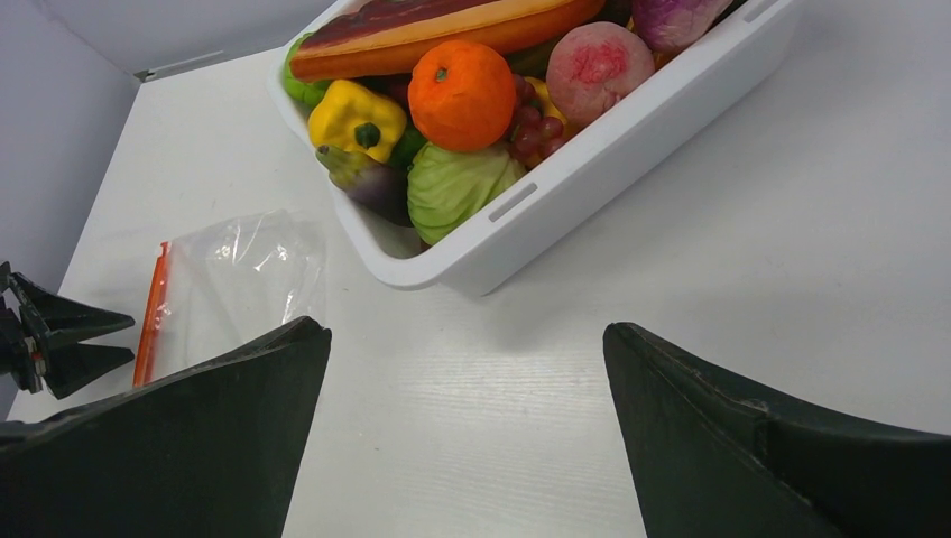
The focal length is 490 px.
> Quick check: width of the orange ball located at column 463, row 95? Tell me briefly.
Close to 0.071m.
> depth from camera for the orange ball located at column 463, row 95
Answer in a sentence.
I'd estimate 0.299m.
